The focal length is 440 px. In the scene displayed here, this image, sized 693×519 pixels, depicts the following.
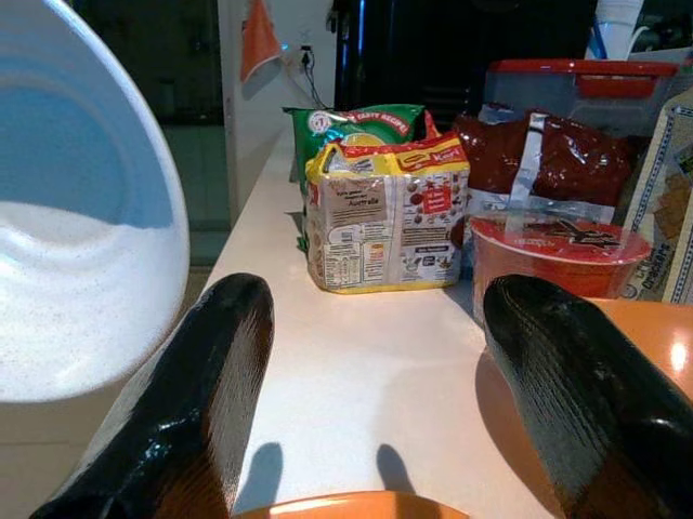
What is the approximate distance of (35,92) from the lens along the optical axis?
160 millimetres

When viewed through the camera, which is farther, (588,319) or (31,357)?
(31,357)

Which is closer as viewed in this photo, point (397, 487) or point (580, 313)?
point (580, 313)

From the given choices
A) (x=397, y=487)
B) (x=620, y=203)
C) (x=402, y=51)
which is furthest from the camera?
(x=402, y=51)

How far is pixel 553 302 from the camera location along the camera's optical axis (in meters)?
0.080

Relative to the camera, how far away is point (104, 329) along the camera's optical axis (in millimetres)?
171

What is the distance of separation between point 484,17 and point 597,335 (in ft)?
1.598

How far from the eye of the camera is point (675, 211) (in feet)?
1.082

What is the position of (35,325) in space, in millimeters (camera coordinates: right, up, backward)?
(-120, -29, -173)

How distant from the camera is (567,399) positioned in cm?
6.9

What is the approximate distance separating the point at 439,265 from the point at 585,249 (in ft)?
0.431

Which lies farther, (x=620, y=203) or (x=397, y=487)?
(x=620, y=203)

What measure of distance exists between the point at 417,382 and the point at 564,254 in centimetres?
12.8

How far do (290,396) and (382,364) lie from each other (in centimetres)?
6.9

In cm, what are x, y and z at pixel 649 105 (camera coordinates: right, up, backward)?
(28.7, 13.8, -41.0)

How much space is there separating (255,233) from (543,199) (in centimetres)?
33.5

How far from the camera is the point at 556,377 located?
2.83 inches

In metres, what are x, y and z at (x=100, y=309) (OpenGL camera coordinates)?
(-0.095, -0.022, -0.174)

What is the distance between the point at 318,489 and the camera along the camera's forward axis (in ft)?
0.683

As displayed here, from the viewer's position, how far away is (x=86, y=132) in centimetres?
16.8

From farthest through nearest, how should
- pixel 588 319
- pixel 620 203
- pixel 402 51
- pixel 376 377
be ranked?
pixel 402 51
pixel 620 203
pixel 376 377
pixel 588 319

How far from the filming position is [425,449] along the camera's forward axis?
234mm

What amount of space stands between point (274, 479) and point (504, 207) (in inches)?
11.51
